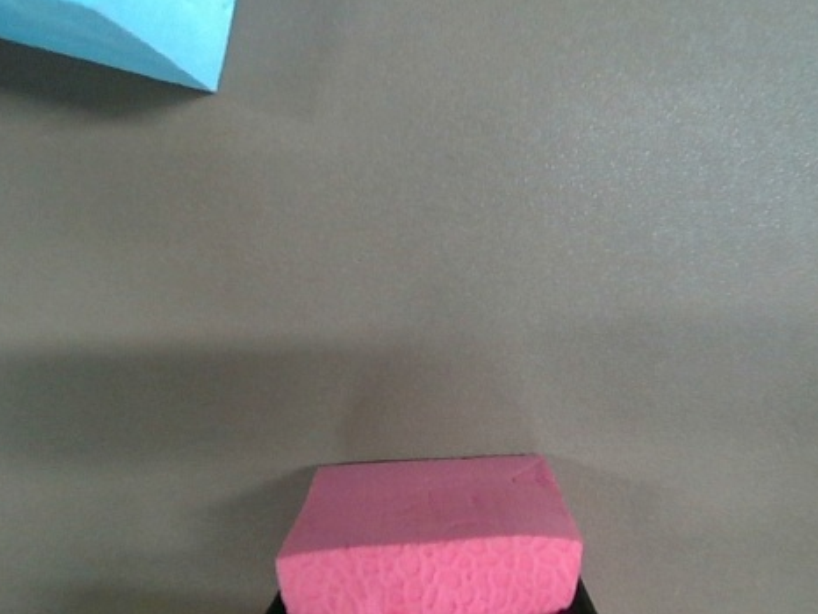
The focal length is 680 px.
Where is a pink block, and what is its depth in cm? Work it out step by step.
Pixel: (429, 574)
Endpoints: (287, 605), (567, 605)
Apparent span = 567 - 287 = 280 px
Real span ≈ 5.3 cm
Distance from the camera = focal length * real span / apparent span = 680 * 5.3 / 280 = 12.9 cm
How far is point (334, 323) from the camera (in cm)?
18.1
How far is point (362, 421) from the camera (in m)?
0.184
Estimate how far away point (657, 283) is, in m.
0.181
